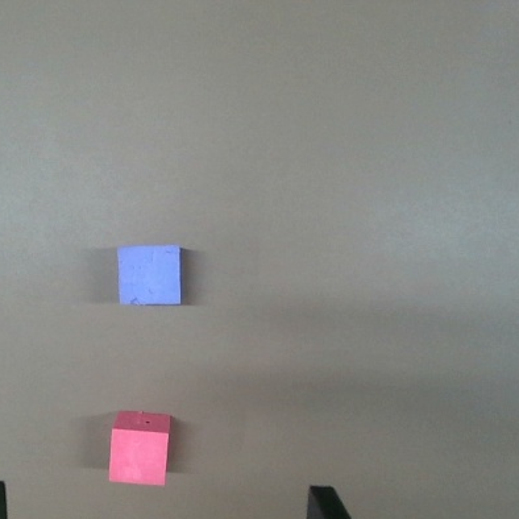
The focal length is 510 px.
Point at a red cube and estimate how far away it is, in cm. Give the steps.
Location: (140, 449)
Endpoints: (136, 484), (143, 411)
Apparent size = √((143 − 136)² + (484 − 411)²) = 73 px
Physical size ≈ 8.2 cm
Distance from the camera = focal length × physical size / apparent size = 510 × 8.2 / 73 = 57.3 cm
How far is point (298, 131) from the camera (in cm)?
55.2
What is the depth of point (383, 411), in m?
0.596
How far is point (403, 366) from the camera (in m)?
0.590
